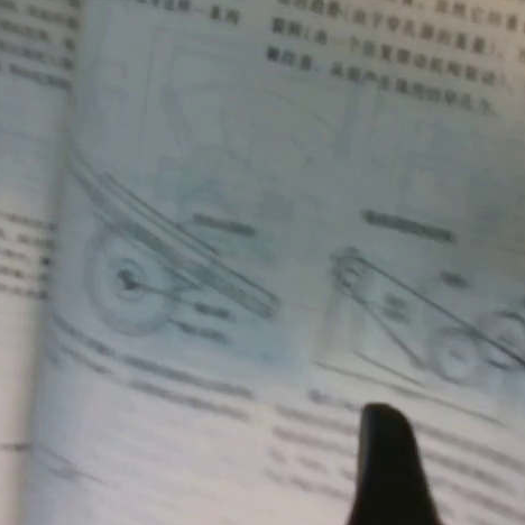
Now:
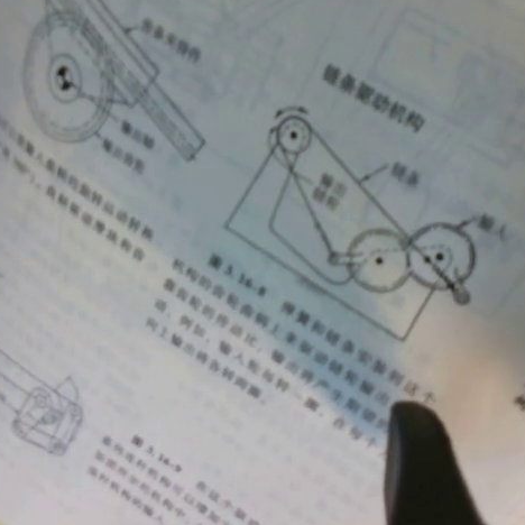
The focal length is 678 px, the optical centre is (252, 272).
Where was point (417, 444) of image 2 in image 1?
on the gripper
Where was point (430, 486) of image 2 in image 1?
on the gripper
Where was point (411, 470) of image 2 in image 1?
on the gripper
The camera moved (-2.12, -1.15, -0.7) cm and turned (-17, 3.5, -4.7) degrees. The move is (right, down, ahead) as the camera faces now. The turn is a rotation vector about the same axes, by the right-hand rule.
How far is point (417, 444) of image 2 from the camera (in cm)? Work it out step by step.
Same point in image 1: it moves with the camera, so can't triangulate
Estimated depth ≈ 9.9 cm
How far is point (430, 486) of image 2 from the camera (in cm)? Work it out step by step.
Same point in image 1: it moves with the camera, so can't triangulate
Estimated depth ≈ 8.9 cm
